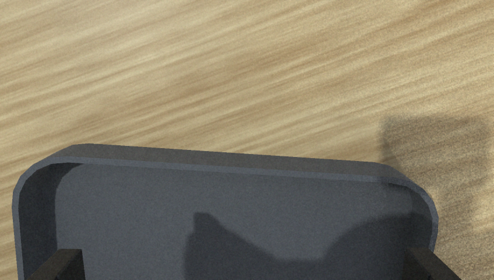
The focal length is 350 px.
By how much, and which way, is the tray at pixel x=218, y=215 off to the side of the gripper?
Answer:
Left by 15 mm
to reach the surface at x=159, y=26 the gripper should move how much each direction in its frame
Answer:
Left by 43 mm, up by 81 mm, forward by 87 mm
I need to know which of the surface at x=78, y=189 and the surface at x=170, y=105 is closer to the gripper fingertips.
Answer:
The surface at x=170, y=105
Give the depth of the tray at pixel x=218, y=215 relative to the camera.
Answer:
202 mm
